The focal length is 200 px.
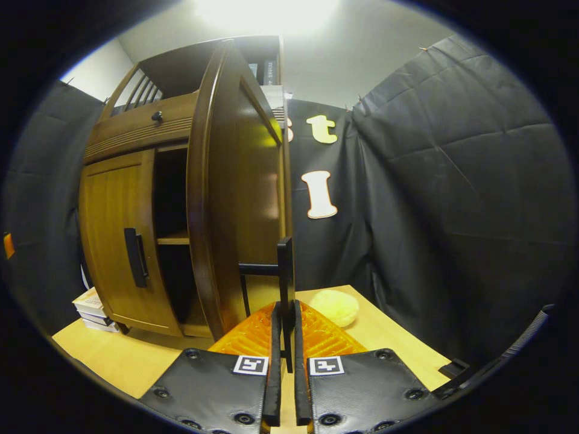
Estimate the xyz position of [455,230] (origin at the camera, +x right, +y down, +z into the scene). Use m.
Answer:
(0.631, 0.053, 0.535)

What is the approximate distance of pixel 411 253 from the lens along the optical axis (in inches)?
31.11

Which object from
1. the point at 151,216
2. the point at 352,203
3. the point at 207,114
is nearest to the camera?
the point at 207,114

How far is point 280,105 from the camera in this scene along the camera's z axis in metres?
0.358

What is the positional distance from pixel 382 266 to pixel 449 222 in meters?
0.493

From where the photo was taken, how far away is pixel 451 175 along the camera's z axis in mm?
532

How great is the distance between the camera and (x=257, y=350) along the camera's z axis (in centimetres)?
6.9

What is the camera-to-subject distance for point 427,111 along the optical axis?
57.5cm

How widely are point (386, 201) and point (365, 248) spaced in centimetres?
36.9

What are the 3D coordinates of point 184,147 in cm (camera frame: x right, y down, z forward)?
(-22.0, -16.7, 34.0)

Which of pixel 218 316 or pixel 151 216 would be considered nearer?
pixel 218 316

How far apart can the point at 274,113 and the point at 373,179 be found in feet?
2.920

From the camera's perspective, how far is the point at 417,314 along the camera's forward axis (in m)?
0.690

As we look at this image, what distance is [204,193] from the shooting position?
4.02 inches

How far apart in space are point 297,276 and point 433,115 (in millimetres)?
1259

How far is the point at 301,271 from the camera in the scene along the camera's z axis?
118.3cm

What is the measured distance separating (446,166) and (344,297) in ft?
2.232

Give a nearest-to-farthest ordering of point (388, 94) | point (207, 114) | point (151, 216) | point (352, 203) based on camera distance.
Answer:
point (207, 114)
point (151, 216)
point (388, 94)
point (352, 203)

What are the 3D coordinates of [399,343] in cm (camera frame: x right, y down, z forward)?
(30.2, 39.1, 35.6)

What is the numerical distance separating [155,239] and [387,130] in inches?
45.61

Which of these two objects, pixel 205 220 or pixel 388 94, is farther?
pixel 388 94

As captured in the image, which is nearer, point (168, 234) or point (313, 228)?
point (168, 234)

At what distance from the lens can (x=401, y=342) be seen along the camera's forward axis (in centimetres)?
35.7
